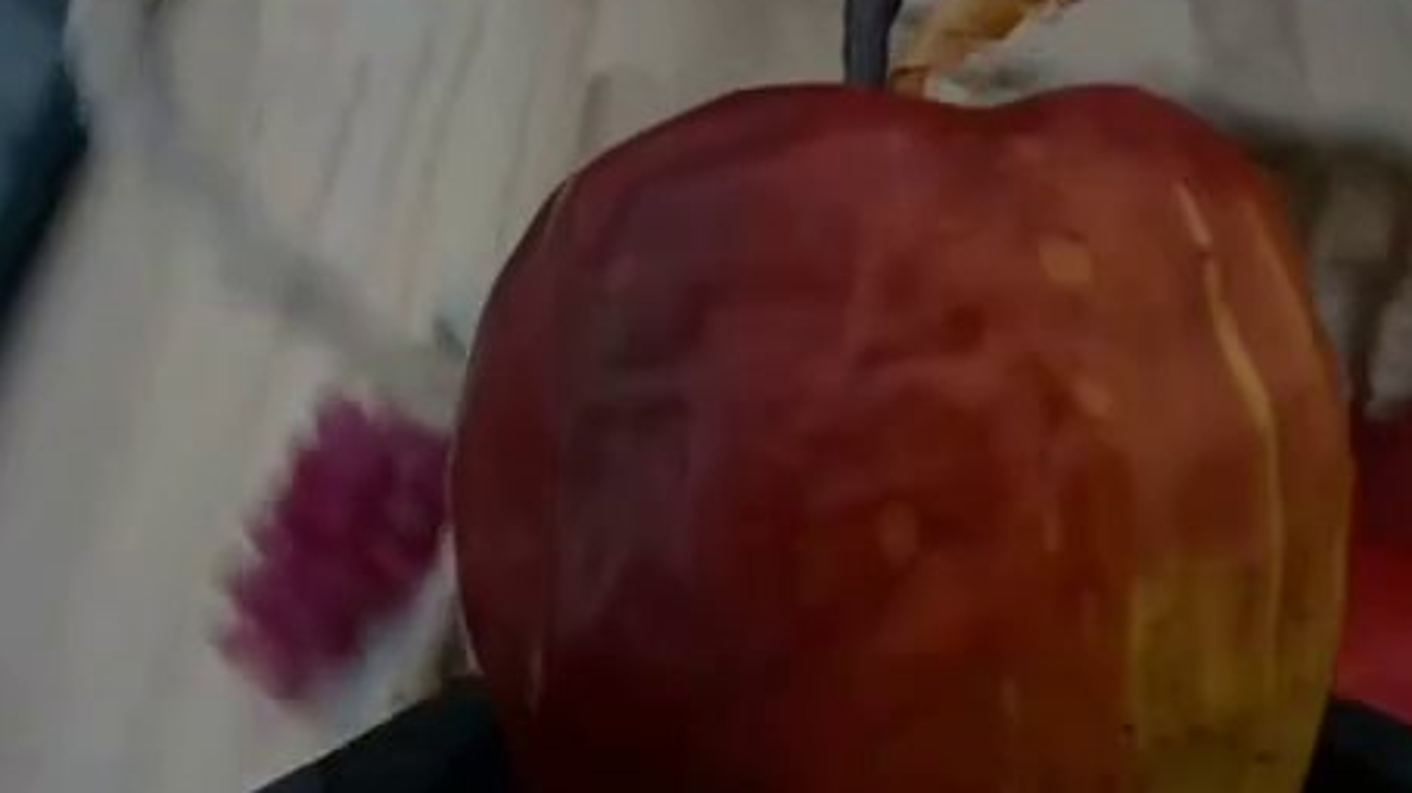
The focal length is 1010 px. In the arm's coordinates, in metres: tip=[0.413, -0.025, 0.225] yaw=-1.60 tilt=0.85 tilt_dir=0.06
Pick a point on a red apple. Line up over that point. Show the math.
Red apple: pixel (919, 545)
Where the gripper would land: (891, 700)
Error right in the picture ≈ 0.003 m
Error up in the picture ≈ -0.006 m (measured in the arm's xy plane; from this camera angle, the point appears above the landing spot)
Picture right, in the arm's axes = (cos(yaw), sin(yaw)) = (cos(-1.60), sin(-1.60)) = (-0.029, -1.000)
Picture up, in the arm's axes = (-sin(yaw), cos(yaw)) = (1.000, -0.029)
Move = error right · picture right + error up · picture up = 0.003 · (-0.029, -1.000) + (-0.006) · (1.000, -0.029) = (-0.006, -0.003) m
New position = tip + move = (0.413, -0.025) + (-0.006, -0.003) = (0.407, -0.028) m
Length of the move = √((-0.006)² + (-0.003)²) = 0.007 m
Lined up before moving (within 0.02 m)? 0.007 < 0.02, so yes
